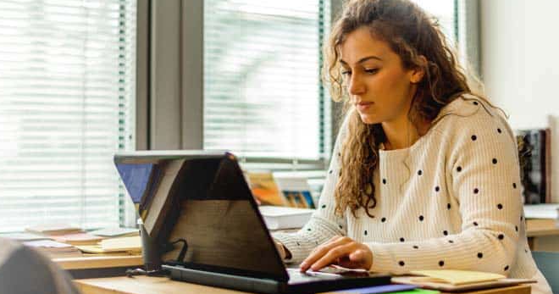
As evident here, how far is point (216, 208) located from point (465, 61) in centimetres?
123

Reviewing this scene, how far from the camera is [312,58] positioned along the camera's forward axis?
296 cm

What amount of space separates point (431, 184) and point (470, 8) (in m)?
1.93

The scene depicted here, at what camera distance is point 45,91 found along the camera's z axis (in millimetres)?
2281

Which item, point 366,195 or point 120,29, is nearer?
point 366,195

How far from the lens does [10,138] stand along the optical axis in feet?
7.26

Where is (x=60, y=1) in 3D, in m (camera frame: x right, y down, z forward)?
(-0.67, -0.45, 2.32)

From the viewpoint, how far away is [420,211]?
1761mm

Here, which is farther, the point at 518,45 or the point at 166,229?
the point at 518,45

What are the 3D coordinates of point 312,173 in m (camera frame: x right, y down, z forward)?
(0.13, 0.10, 2.95)

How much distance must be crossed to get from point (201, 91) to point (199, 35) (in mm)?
189

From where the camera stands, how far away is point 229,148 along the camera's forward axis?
107 inches

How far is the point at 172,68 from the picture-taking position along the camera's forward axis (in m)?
2.50

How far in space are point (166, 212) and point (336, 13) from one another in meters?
1.78

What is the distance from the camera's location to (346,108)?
228 centimetres

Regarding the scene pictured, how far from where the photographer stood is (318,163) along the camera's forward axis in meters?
2.99

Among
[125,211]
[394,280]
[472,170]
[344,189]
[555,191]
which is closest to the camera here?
[394,280]

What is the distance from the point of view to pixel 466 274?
1308mm

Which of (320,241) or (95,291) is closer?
(95,291)

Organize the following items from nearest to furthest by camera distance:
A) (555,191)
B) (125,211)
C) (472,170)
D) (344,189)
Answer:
(472,170)
(344,189)
(125,211)
(555,191)

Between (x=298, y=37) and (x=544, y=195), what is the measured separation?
3.91 feet

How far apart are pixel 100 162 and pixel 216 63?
1.82 feet

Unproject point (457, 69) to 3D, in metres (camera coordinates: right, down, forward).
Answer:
(0.45, -0.19, 1.93)
